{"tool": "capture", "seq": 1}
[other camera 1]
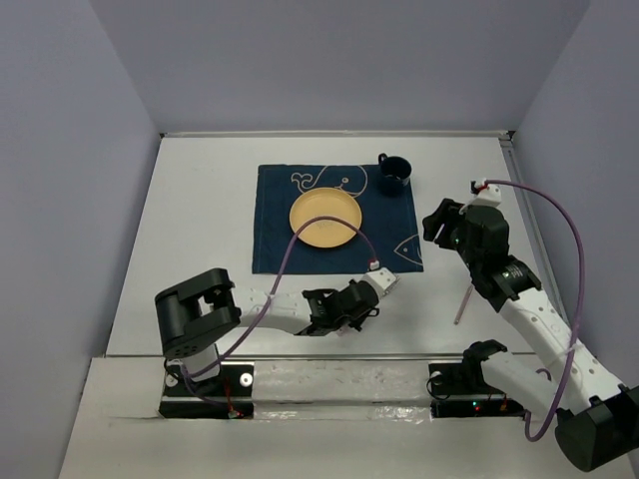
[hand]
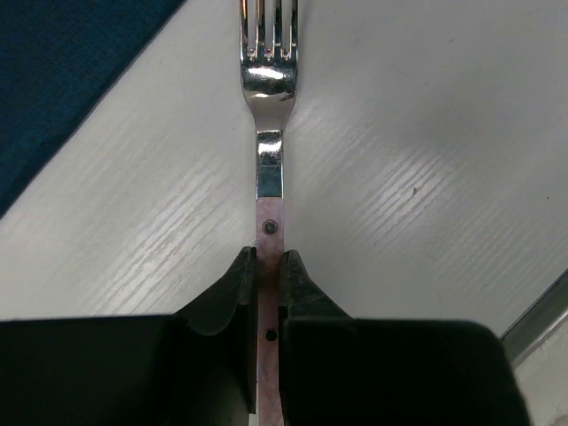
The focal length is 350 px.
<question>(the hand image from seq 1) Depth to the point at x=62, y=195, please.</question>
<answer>The point at x=62, y=195 sits about 15.2 cm away.</answer>
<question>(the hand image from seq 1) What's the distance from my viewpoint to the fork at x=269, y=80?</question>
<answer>14.1 cm from the camera.</answer>
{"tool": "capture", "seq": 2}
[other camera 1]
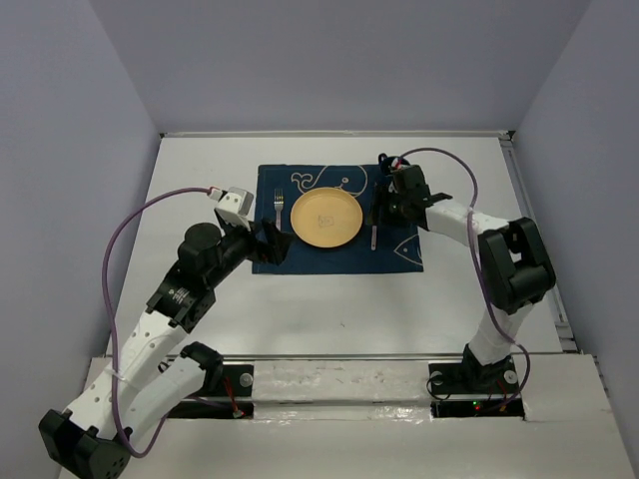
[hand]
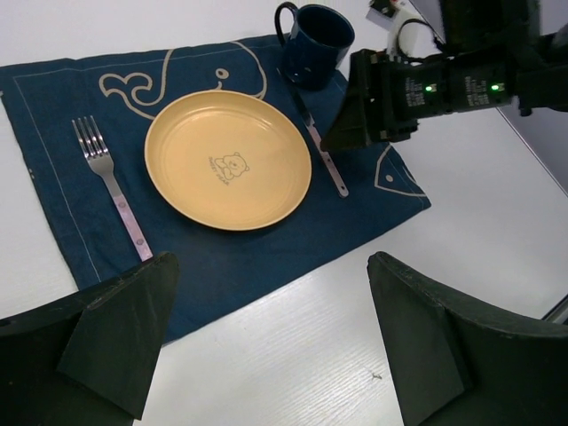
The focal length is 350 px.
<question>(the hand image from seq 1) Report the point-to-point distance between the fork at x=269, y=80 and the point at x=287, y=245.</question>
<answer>That's roughly 7.0 cm.</answer>
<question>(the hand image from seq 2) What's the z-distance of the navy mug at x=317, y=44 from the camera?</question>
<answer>Looks like 46.3 cm.</answer>
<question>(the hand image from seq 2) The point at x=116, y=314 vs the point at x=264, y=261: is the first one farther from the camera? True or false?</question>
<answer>false</answer>
